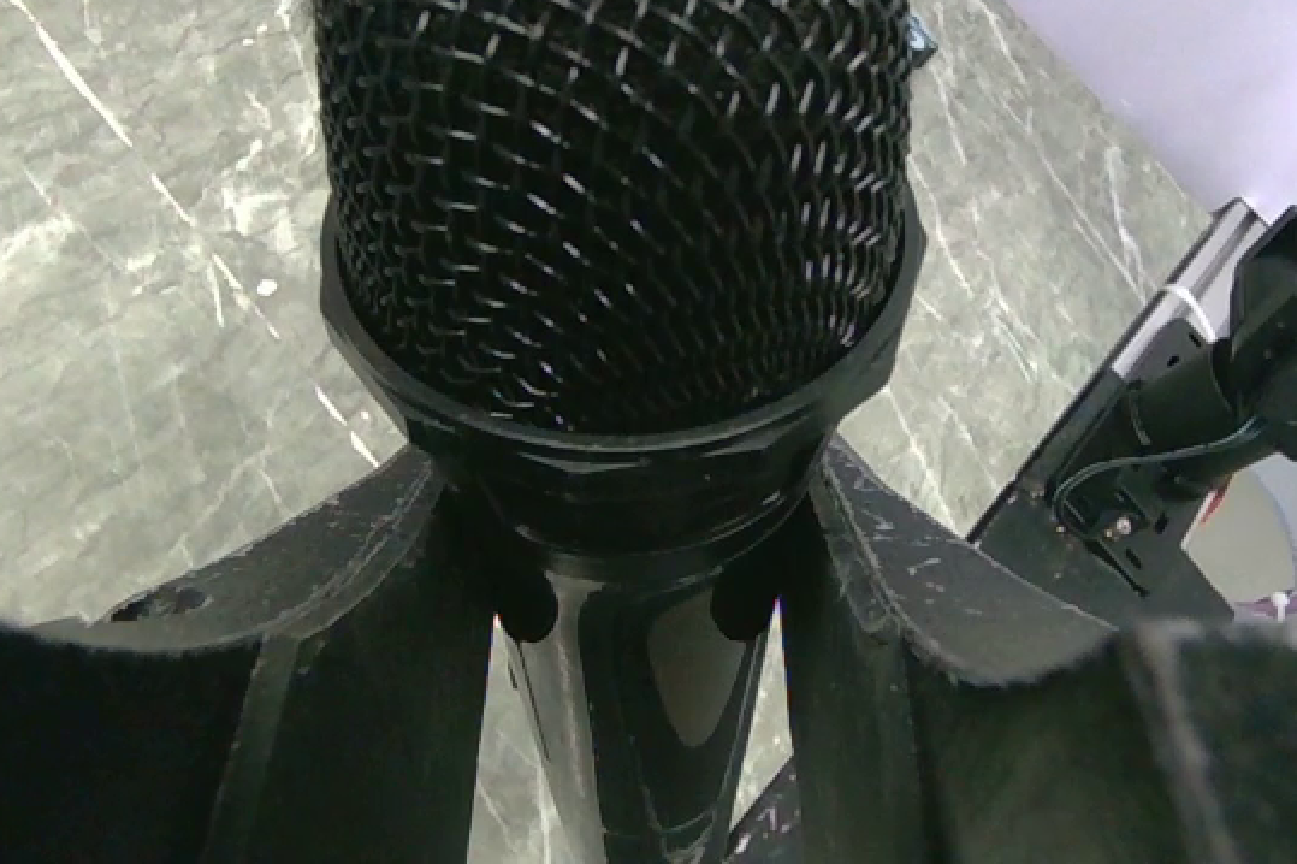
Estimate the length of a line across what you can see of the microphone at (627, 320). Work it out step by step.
True size ≈ 4.7 cm
Edges: (334, 337), (906, 305)
Size in pixels = sqrt((906 - 334)^2 + (337 - 305)^2) = 573 px
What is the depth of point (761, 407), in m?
0.08
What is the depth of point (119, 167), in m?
0.38
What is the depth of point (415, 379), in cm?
8.1
